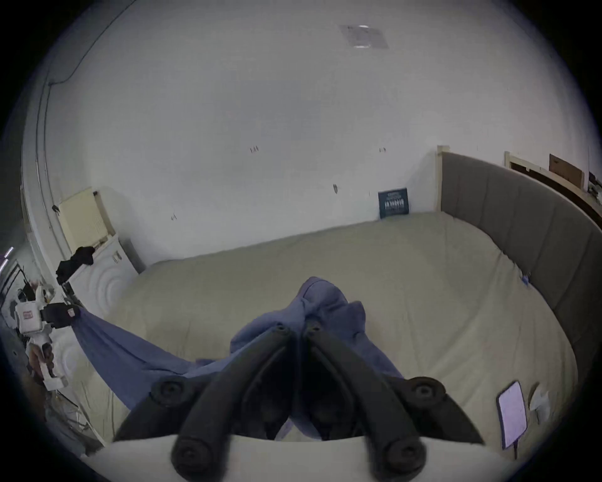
**Question:** Distance from camera to the point at x=370, y=151 minus distance to the point at x=312, y=364: what is it? Answer in a sentence.
**Answer:** My estimate is 67.8 cm.

**Question:** Please compute the straight-line distance between the point at x=370, y=151 and the point at x=180, y=239. Tell me briefly.
**Answer:** approx 123.4 cm

**Question:** In this image, which is closer: the point at x=344, y=151 or the point at x=180, y=239? Tell me briefly.
**Answer:** Should be the point at x=344, y=151.

**Question:** what depth is the point at x=421, y=318 at
Answer in a sentence.
**Answer:** The point at x=421, y=318 sits about 35.2 cm away.

**Question:** camera to the point at x=189, y=127 distance pls
Answer in a sentence.
**Answer:** I'd estimate 68.0 cm.

**Question:** Find the depth of the point at x=369, y=125. Answer in a sentence.
**Answer:** I'd estimate 69.1 cm.

